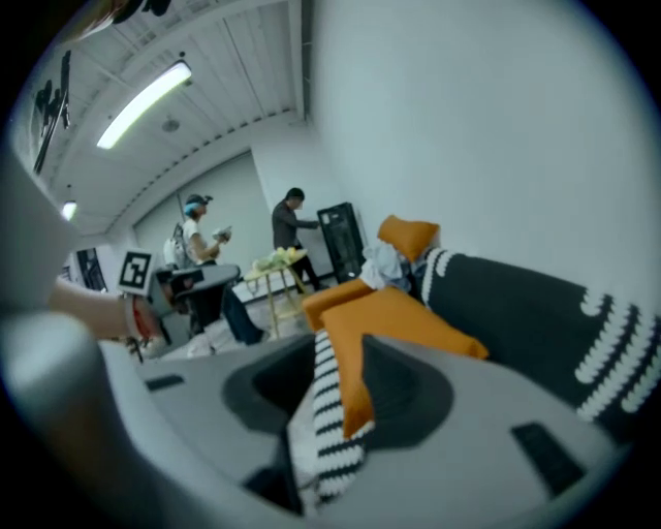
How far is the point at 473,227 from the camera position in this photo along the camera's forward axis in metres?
0.400

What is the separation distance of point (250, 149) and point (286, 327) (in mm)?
2724

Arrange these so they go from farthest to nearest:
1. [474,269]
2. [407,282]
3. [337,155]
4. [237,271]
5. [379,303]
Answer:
1. [337,155]
2. [407,282]
3. [379,303]
4. [474,269]
5. [237,271]

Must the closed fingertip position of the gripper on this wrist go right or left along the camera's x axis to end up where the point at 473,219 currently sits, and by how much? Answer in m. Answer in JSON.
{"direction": "right", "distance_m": 0.443}

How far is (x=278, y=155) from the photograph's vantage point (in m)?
2.063

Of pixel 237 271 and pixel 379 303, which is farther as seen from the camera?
pixel 379 303

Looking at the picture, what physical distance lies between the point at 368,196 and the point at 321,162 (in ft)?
4.726

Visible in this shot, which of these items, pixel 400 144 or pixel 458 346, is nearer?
pixel 458 346

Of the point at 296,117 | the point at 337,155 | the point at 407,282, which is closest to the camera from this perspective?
the point at 407,282

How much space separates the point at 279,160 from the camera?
6.827ft

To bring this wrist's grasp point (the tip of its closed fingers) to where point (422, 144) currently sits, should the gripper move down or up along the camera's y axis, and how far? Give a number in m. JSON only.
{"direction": "up", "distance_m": 0.496}

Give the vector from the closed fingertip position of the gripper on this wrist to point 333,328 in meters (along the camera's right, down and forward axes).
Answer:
(-0.002, 0.185, 0.409)

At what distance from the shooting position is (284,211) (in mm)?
1719

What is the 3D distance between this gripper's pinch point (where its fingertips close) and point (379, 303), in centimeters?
50.2

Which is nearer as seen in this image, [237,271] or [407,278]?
[237,271]

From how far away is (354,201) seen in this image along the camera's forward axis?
1.604 metres

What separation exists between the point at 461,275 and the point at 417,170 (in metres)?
0.455

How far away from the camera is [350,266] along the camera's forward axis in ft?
5.764

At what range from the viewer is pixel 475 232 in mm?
397

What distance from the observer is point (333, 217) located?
161.3 cm

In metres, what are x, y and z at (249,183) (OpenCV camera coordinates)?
(-1.409, -1.246, 2.207)

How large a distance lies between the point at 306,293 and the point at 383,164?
44.50 inches

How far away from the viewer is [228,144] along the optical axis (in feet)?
6.174

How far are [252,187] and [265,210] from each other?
17.71 inches

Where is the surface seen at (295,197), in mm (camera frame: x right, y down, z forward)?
(-478, -741, 1763)

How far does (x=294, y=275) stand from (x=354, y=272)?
0.724 m

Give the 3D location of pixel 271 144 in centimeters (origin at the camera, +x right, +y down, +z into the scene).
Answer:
(-101.0, -180.5, 200.5)
